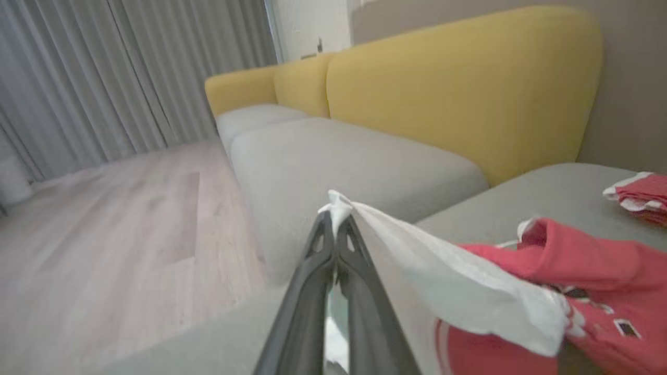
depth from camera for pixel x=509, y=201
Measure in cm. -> 41
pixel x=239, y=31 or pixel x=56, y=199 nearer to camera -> pixel x=56, y=199
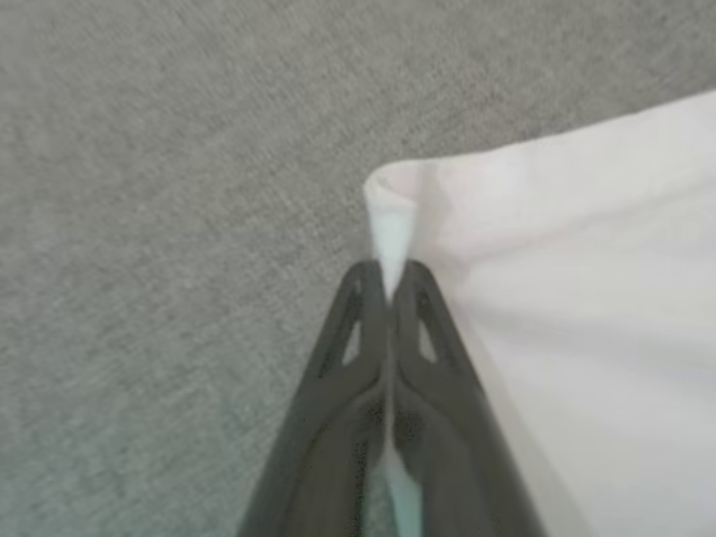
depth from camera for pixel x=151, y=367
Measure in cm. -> 11
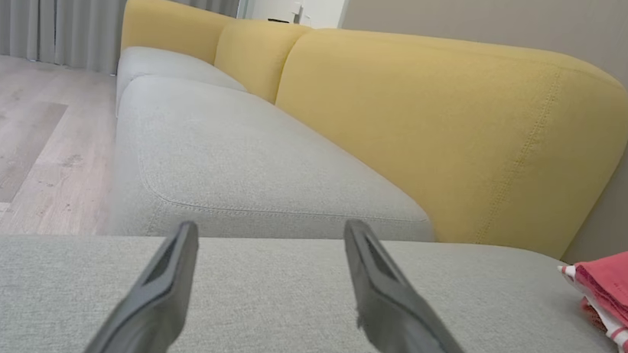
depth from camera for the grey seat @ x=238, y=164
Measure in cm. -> 62
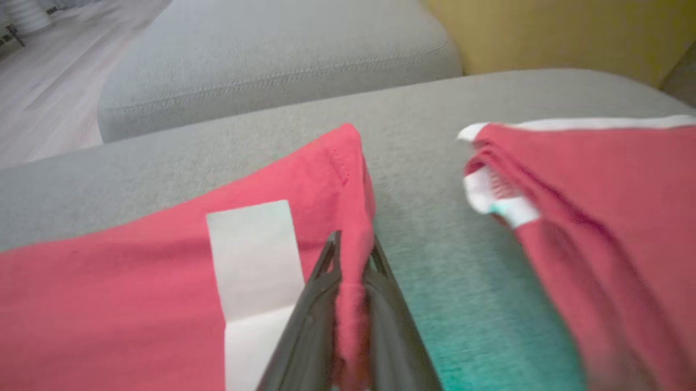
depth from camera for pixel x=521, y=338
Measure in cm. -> 10
